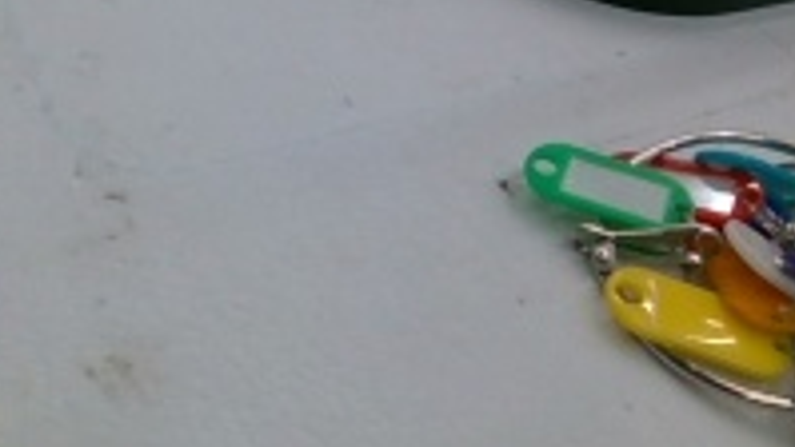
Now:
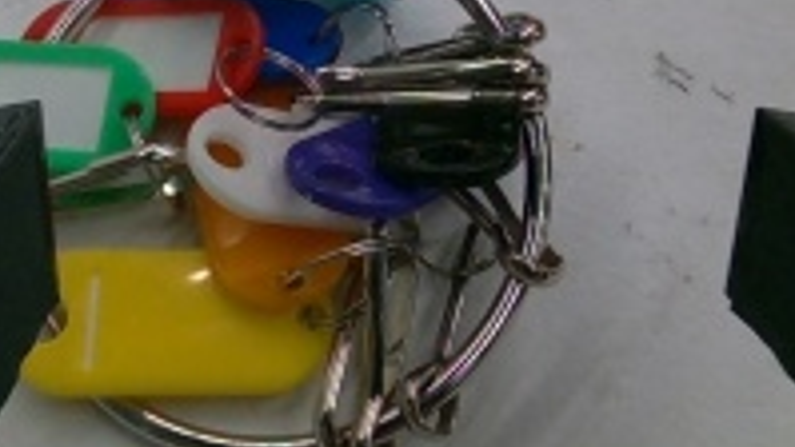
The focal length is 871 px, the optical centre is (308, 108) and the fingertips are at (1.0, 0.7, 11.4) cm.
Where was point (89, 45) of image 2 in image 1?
[659, 172]
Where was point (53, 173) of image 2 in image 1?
[633, 226]
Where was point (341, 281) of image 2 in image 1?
out of view
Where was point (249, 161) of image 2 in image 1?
[760, 252]
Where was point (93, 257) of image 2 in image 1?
[648, 272]
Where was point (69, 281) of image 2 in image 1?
[636, 280]
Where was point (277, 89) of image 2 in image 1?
[768, 224]
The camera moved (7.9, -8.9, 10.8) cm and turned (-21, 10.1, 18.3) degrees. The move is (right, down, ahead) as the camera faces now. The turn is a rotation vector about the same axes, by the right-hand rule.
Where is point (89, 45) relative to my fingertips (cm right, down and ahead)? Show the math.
Same point in image 1: (659, 172)
Lens distortion: small
Corrected for the turn = (659, 172) rotated by (21, -10.1, -18.3) degrees = (458, -238)
Shift in x = 458 - 89 = 369 px
Pixels from centre = 458 - 308 = 150 px
Depth = (focal length × move right - pixels from centre × move ahead) / shift = (871 × 7.9 - 150 × 10.8) / 369 = (6880.9 - 1620) / 369 = 5260.9 / 369 = 14.3 cm
Right of the camera = (x - centre x) × depth / focal length = (89 - 308) × 14.3 / 871 = -3.6 cm
Down from the camera = (y - centre y) × depth / focal length = (45 - 108) × 14.3 / 871 = -1.0 cm
Offset = (right, down, depth) - fingertips = (-3.6, -1.0, 14.3) - (1.0, 0.7, 11.4) = (-4.6, -1.7, 2.9) cm
Between the fingers? no
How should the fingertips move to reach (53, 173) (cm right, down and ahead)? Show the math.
Same point in image 1: (633, 226)
Lens distortion: small
Corrected for the turn = (633, 226) rotated by (21, -10.1, -18.3) degrees = (446, -175)
Shift in x = 446 - 53 = 393 px
Pixels from centre = 446 - 308 = 138 px
Depth = (focal length × move right - pixels from centre × move ahead) / shift = (871 × 7.9 - 138 × 10.8) / 393 = (6880.9 - 1490.4) / 393 = 5390.5 / 393 = 13.7 cm
Right of the camera = (x - centre x) × depth / focal length = (53 - 308) × 13.7 / 871 = -4.0 cm
Down from the camera = (y - centre y) × depth / focal length = (173 - 108) × 13.7 / 871 = 1.0 cm
Offset = (right, down, depth) - fingertips = (-4.0, 1.0, 13.7) - (1.0, 0.7, 11.4) = (-5.0, 0.3, 2.3) cm
Between the fingers? no
